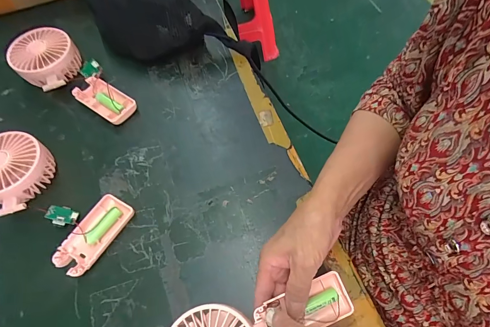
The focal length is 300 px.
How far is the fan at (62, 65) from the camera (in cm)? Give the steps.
Edge pixels: (24, 33), (118, 125)
True size ~ 19.0 cm
Size in the image = sqrt((118 - 24)**2 + (125 - 33)**2) = 132 px
Depth = focal length * true size / size in the image = 300 * 19.0 / 132 = 43.2 cm
